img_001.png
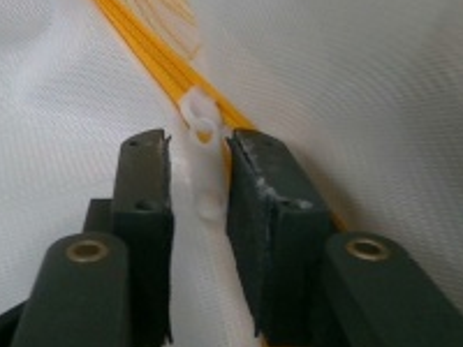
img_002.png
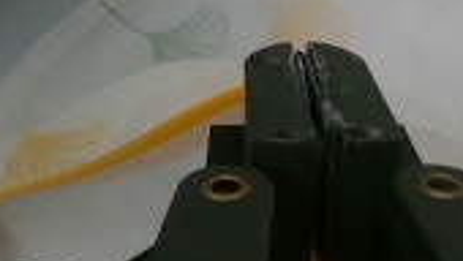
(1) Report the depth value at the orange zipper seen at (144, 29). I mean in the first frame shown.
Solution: Estimated at 12.6 cm.
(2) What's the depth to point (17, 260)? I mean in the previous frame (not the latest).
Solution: 12.0 cm from the camera.
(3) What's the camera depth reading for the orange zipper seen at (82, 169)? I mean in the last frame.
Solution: Roughly 24.6 cm.
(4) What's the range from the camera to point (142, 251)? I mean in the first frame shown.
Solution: 7.5 cm.
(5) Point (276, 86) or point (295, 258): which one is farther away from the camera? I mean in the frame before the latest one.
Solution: I think point (276, 86).
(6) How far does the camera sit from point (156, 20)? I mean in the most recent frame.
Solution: Estimated at 28.8 cm.
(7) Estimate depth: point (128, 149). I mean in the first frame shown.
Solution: Roughly 9.5 cm.
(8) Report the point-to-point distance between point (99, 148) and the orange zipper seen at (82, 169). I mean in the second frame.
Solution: Around 1.1 cm, point to point.
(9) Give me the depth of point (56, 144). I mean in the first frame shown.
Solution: Close to 13.0 cm.
